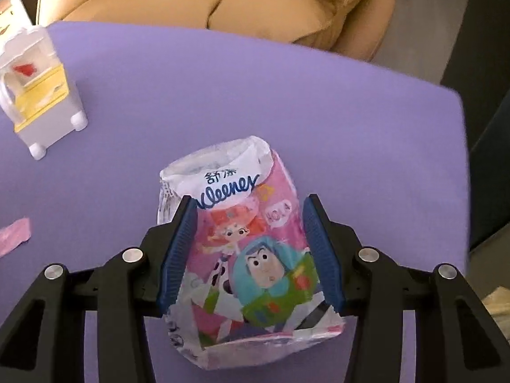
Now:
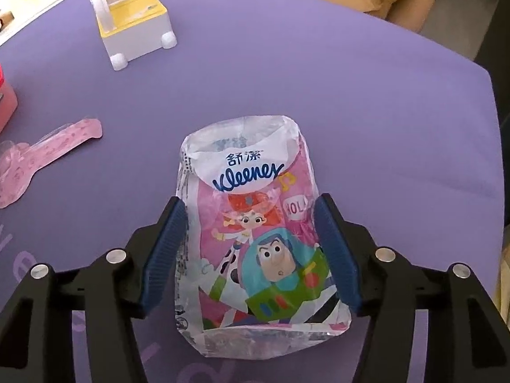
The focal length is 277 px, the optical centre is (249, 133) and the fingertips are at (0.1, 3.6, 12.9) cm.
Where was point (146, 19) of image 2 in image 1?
[52, 105]
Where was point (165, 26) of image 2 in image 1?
[71, 108]
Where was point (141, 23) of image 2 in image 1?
[47, 111]
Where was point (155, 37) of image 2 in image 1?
[66, 120]
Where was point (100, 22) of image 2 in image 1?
[10, 115]
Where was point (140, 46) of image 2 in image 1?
[53, 132]
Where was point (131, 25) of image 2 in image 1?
[39, 114]
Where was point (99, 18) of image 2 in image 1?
[7, 112]
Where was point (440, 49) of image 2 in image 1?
[395, 77]
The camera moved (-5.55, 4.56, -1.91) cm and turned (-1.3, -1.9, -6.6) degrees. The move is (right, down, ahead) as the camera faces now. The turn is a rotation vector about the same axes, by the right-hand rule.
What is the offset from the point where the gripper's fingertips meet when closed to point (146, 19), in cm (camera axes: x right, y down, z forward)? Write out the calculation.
In image 1: (52, 105)
Lens distortion: too large to triangulate
Depth by eye ~ 18.1 cm
Right of the camera ~ -7.5 cm
Down from the camera ~ -8.4 cm
Offset = (right, down, depth) - fingertips = (-7.5, -8.4, 18.1) - (0.1, 3.6, 12.9) = (-7.6, -12.0, 5.2) cm
Between the fingers? no
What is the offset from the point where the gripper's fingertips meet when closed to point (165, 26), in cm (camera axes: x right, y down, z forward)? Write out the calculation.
In image 1: (71, 108)
Lens distortion: too large to triangulate
Depth by eye ~ 19.3 cm
Right of the camera ~ -6.4 cm
Down from the camera ~ -8.2 cm
Offset = (right, down, depth) - fingertips = (-6.4, -8.2, 19.3) - (0.1, 3.6, 12.9) = (-6.5, -11.8, 6.4) cm
Between the fingers? no
